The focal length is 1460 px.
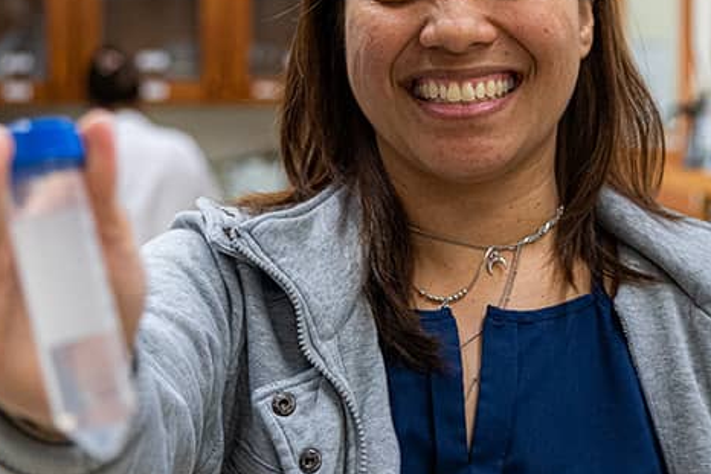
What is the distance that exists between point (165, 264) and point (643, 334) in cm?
41

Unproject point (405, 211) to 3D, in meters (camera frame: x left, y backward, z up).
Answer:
(-0.04, -1.30, 0.02)

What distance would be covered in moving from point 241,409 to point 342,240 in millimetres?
166

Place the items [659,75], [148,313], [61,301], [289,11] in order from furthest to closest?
[659,75] > [289,11] > [148,313] > [61,301]

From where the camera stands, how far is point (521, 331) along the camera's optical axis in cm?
124

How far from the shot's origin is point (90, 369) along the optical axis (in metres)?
0.74

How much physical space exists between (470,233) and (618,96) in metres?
0.21

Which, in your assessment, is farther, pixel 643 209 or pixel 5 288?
pixel 643 209

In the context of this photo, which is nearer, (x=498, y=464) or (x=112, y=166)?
(x=112, y=166)

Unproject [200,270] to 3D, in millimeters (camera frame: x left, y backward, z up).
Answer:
(123, -1165, -27)

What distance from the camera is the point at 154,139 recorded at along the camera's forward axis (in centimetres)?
417

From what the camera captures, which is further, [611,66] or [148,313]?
[611,66]

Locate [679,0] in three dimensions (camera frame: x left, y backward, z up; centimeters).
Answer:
(-87, -391, 64)

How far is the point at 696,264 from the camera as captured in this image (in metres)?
1.26

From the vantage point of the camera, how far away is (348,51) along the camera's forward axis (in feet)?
4.05

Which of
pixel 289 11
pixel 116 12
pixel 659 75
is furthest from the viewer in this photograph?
pixel 116 12

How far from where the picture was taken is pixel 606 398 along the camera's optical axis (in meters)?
1.22

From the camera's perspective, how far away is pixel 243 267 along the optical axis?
1.18m

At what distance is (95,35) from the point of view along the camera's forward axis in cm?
492

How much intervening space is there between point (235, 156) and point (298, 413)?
4.35 metres

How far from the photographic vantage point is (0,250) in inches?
28.9

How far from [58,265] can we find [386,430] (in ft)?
1.56

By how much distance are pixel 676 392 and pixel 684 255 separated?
0.41ft
